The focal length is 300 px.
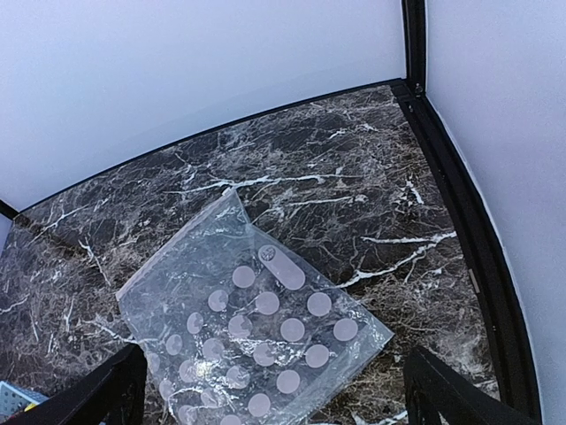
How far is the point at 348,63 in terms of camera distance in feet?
1.546

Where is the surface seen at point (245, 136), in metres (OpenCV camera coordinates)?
(-0.051, -0.132, 0.512)

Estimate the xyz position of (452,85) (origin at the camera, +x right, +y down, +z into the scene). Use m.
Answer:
(0.259, -0.186, 0.364)

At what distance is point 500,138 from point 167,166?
0.531m

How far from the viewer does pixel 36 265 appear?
55.4cm

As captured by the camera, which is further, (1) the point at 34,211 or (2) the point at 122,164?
(1) the point at 34,211

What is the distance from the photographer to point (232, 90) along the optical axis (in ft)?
1.678

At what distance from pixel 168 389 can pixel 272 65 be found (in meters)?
0.503

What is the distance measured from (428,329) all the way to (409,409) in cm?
22.9

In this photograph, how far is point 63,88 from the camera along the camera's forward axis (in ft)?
1.493

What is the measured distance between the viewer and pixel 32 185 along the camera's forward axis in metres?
0.668

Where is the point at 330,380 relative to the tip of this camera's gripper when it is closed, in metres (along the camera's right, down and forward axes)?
(0.057, 0.121, 0.184)

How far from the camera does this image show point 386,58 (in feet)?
1.518

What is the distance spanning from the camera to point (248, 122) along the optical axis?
20.82 inches

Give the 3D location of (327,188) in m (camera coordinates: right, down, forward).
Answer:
(0.071, -0.034, 0.405)

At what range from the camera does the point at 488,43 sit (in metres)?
0.236

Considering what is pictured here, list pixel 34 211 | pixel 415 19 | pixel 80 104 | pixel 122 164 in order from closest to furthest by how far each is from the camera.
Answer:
pixel 415 19 < pixel 80 104 < pixel 122 164 < pixel 34 211

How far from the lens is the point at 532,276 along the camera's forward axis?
0.231 metres

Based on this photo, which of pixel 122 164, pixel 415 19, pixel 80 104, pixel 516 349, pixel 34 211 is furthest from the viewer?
pixel 34 211

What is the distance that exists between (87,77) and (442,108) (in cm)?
62.5

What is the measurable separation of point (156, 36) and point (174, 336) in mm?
447

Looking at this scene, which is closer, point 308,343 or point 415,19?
point 308,343

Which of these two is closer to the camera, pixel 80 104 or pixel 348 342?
pixel 348 342

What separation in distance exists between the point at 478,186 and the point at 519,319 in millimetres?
185

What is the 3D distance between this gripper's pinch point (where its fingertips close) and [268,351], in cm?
23.3

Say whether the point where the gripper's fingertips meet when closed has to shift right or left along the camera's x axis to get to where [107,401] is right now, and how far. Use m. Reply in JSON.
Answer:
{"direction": "left", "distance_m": 0.049}

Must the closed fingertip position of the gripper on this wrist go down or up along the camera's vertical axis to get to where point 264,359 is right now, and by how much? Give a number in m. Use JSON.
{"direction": "down", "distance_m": 0.105}
